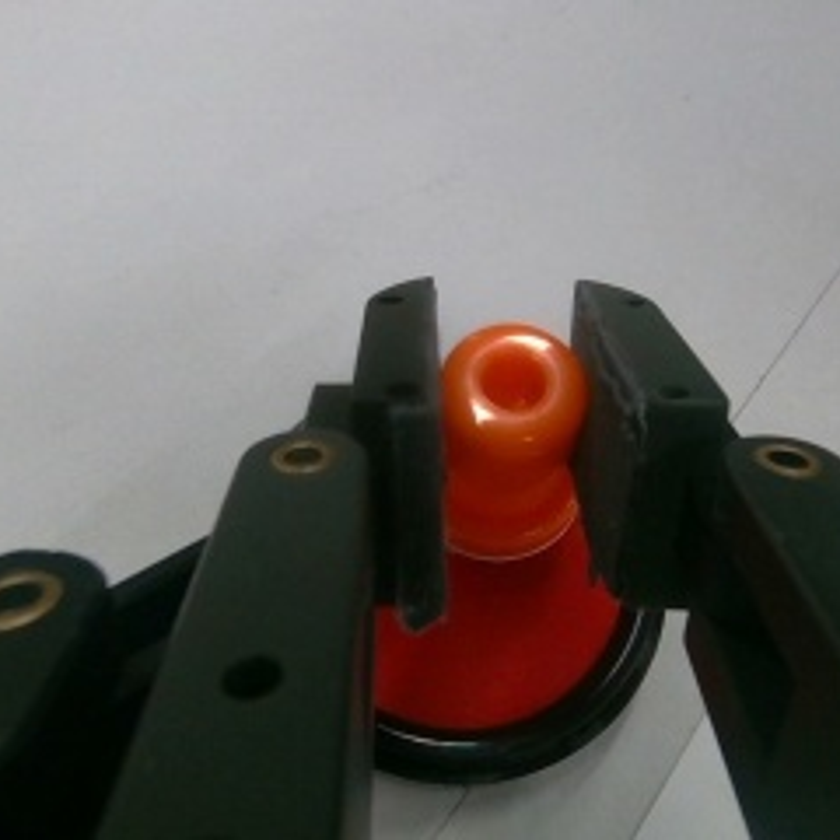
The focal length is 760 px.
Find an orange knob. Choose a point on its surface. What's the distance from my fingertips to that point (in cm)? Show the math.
Where the fingertips would meet: at (485, 387), depth ≈ 10.8 cm
Orange knob: at (509, 376), depth ≈ 9.5 cm
Ahead = object depth − fingertip depth = 9.5 − 10.8 = -1.3 cm
Right of the fingertips ≈ 0.2 cm
Down from the fingertips ≈ -0.1 cm
Distance = √(ahead² + right² + down²) = √((-1.3)² + 0.2² + (-0.1)²) = 1.3 cm
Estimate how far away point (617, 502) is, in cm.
8.0
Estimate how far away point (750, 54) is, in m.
0.224
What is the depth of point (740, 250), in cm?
18.1
